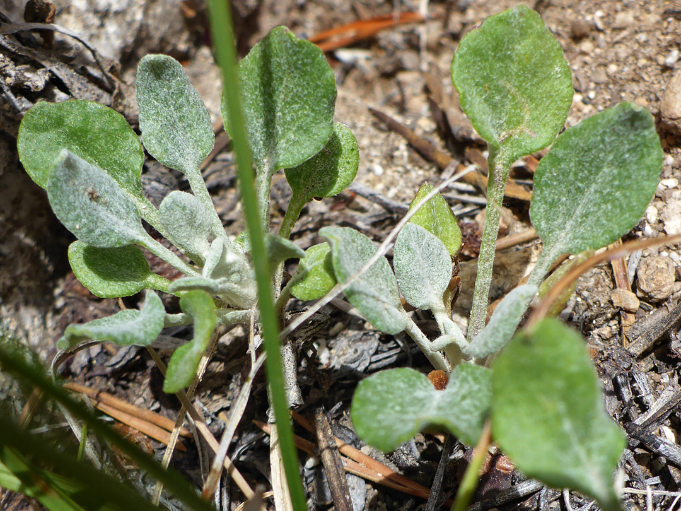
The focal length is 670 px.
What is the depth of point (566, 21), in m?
0.150
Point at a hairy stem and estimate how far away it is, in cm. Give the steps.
Position in the image: (488, 241)
Opposite edges: (469, 340), (499, 154)
Size in pixels = sqrt((499 - 469)**2 + (340 - 154)**2) = 188 px
Physical size ~ 3.0 cm
Distance = focal length * physical size / size in pixels = 670 * 3.0 / 188 = 10.7 cm
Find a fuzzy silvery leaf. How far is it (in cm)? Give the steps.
Position in the image: (596, 180)
Opposite edges: (546, 248), (647, 111)
Size in pixels = sqrt((647 - 546)**2 + (248 - 111)**2) = 170 px
Physical size ~ 2.5 cm
Distance = focal length * physical size / size in pixels = 670 * 2.5 / 170 = 9.9 cm
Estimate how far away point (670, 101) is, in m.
0.124
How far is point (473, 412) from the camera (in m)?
0.087
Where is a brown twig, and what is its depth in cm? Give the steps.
Position in the image: (125, 407)
Opposite edges: (65, 383), (190, 434)
Size in pixels = sqrt((190 - 65)**2 + (434 - 383)**2) = 135 px
Physical size ~ 2.4 cm
Distance = focal length * physical size / size in pixels = 670 * 2.4 / 135 = 11.9 cm
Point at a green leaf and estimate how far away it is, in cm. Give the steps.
Position in the image: (512, 82)
Opposite edges: (502, 12), (526, 154)
Size in pixels = sqrt((526 - 502)**2 + (154 - 12)**2) = 144 px
Physical size ~ 2.2 cm
Distance = focal length * physical size / size in pixels = 670 * 2.2 / 144 = 10.2 cm
